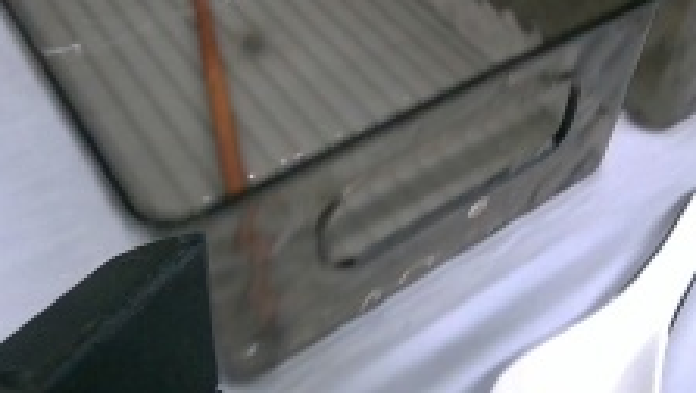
Estimate depth: the white ceramic spoon at pixel (607, 385). No need to be exact. It's roughly 18 cm from the lens.
Estimate the distance between the camera and pixel (416, 29). No need to be exact. Estimated at 29 cm.
What is the distance between the white ceramic spoon at pixel (607, 385) and pixel (650, 4), measured point to point? No need to be exact. Roughly 11 cm in a straight line.
Determine whether pixel (338, 67) is positioned at a distance of less than 70 cm from the camera. (Y/N) Y
